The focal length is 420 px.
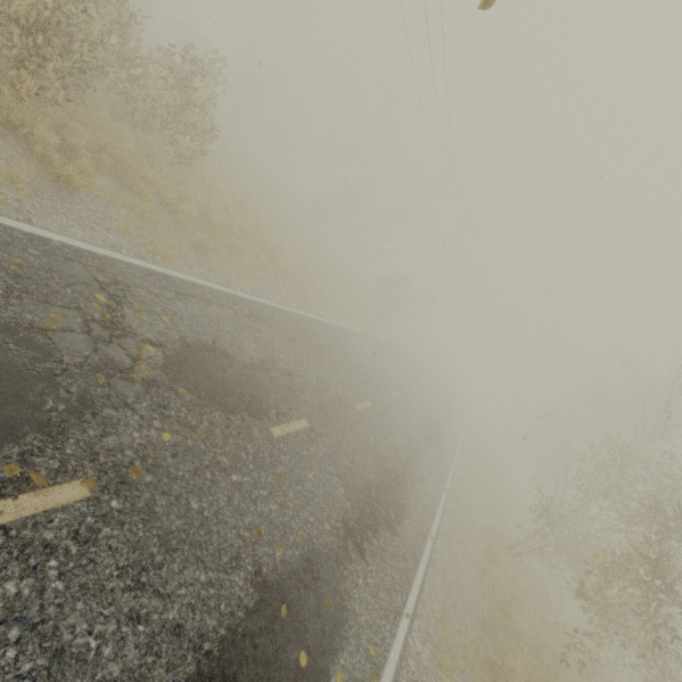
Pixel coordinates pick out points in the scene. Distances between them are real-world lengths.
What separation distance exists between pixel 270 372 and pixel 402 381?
12.6 m

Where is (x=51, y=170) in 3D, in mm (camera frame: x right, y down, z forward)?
(-4797, -2835, 6874)

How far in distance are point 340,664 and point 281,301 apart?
9618 mm

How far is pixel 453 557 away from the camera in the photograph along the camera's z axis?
1153 cm

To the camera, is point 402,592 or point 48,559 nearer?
point 48,559

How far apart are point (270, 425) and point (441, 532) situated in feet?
23.5

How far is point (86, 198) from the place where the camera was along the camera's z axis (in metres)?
7.52

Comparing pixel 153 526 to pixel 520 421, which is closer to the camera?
pixel 153 526

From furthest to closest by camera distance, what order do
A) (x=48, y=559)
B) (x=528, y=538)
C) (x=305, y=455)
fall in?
(x=528, y=538)
(x=305, y=455)
(x=48, y=559)

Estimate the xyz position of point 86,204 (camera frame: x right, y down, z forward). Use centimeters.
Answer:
(-449, -242, 738)

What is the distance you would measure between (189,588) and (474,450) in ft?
84.5

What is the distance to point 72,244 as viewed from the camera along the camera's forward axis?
605cm

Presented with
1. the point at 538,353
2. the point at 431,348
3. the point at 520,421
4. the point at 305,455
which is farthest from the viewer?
the point at 538,353

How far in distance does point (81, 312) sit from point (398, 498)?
7.93m

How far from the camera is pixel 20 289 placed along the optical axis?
4670 mm

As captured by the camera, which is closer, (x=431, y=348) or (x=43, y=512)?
(x=43, y=512)

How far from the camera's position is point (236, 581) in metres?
4.65

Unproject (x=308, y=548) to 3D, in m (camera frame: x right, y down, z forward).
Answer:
(-0.45, 2.86, 6.07)

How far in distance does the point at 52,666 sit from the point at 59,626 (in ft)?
0.75

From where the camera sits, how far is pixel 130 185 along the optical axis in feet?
30.6

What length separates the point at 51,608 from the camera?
3.10 meters

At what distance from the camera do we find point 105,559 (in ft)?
11.9

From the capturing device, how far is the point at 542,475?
29663 millimetres
